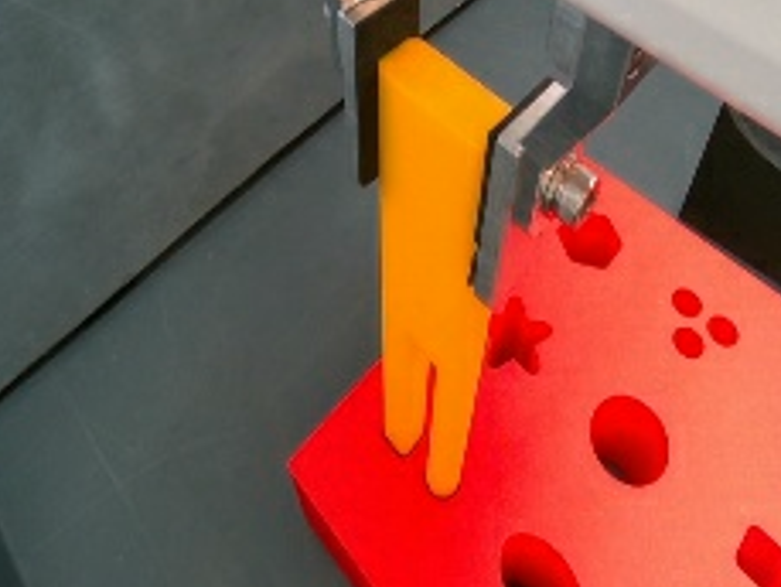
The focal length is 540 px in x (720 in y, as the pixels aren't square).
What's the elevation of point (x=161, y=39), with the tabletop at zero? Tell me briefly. Its height is 2.9 inches.
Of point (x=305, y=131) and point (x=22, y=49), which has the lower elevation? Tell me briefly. Point (x=305, y=131) is lower.
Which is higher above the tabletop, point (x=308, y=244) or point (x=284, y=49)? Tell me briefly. Point (x=284, y=49) is higher.
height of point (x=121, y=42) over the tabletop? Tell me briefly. Its height is 3.2 inches.
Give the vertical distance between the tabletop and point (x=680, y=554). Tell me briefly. Its height is 1.9 inches.
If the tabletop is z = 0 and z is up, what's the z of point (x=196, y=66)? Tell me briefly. Its height is 2.3 inches.
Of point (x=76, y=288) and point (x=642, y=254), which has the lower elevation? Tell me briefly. It's point (x=76, y=288).
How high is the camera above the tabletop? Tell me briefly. The camera is at 10.7 inches.
